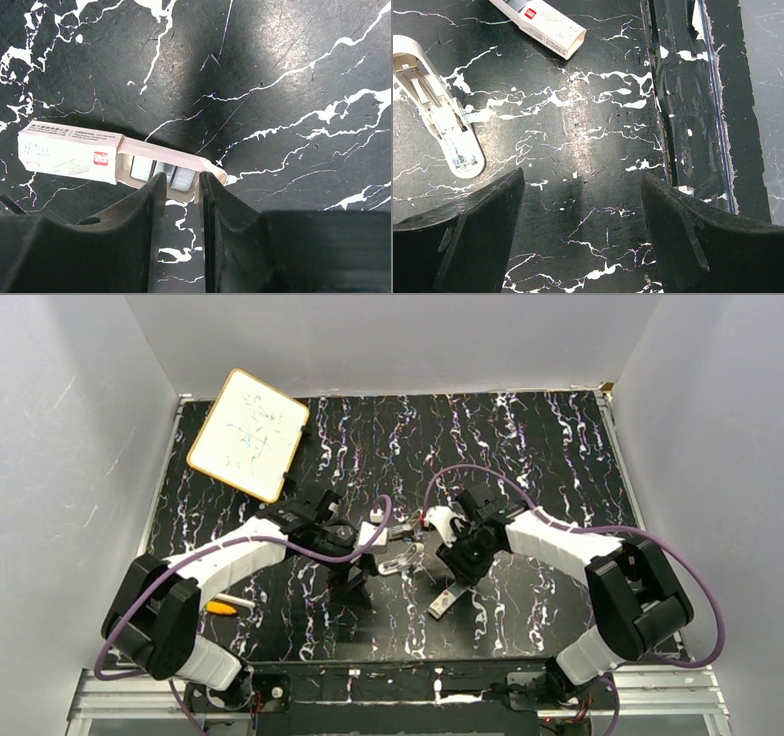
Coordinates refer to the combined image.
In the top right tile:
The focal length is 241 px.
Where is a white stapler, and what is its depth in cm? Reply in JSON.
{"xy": [438, 113], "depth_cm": 18.7}
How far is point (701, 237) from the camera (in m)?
0.072
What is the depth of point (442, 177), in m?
0.203
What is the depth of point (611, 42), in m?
0.250
